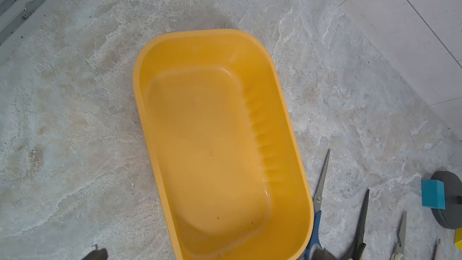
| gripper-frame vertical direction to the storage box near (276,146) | down |
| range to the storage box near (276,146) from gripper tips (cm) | 19.5 |
